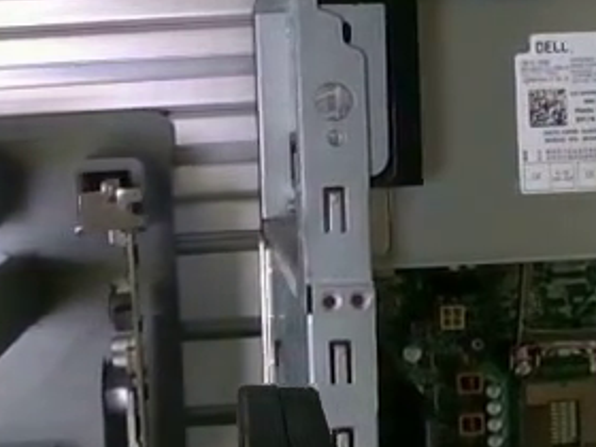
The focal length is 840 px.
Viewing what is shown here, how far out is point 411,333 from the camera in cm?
37.6

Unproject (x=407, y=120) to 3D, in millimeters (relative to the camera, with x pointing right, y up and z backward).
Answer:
(27, 26, -213)

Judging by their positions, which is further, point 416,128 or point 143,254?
point 143,254

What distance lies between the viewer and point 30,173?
0.36 m

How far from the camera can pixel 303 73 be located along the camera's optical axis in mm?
206

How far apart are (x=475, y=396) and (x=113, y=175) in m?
0.18

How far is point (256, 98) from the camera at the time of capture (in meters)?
0.38

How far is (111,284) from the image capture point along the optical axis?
1.115ft

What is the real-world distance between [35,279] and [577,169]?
23.5cm

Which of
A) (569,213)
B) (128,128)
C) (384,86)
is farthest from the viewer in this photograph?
(128,128)

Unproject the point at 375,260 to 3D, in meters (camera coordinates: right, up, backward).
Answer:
(0.020, -0.010, -0.228)

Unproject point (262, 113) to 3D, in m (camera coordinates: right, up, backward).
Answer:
(-0.016, 0.049, -0.369)

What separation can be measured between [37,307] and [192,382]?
0.08m

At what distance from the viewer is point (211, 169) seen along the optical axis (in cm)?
37.8

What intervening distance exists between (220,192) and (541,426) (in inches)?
6.87

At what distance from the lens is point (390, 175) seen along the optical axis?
21.4 centimetres

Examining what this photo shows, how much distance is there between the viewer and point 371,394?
21.6 cm

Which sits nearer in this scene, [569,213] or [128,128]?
[569,213]

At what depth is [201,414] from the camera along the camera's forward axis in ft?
1.27

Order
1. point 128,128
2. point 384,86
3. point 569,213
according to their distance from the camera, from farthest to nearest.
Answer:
point 128,128, point 569,213, point 384,86

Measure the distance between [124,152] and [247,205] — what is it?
0.06 meters

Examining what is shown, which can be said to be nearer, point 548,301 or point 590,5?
point 590,5

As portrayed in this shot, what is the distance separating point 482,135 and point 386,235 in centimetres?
3.7
